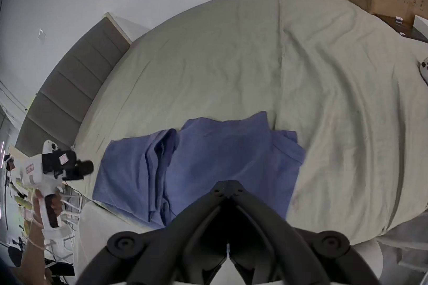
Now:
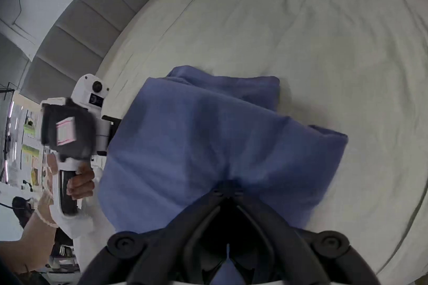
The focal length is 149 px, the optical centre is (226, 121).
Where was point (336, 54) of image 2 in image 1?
[197, 104]
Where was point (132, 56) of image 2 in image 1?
[104, 122]
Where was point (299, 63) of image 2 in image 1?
[179, 116]
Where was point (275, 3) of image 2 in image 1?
[177, 78]
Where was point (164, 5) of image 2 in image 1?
[122, 81]
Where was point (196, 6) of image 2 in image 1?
[140, 85]
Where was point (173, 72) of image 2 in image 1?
[128, 132]
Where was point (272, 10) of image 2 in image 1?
[174, 85]
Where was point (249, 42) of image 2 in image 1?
[160, 109]
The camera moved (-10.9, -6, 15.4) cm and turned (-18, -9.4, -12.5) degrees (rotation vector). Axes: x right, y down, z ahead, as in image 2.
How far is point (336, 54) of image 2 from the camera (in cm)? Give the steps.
Same point in image 1: (197, 104)
Lens distortion: too large to triangulate
Depth ≈ 12.0 cm
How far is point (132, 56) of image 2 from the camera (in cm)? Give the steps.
Same point in image 1: (104, 122)
Lens distortion: too large to triangulate
Depth ≈ 31.2 cm
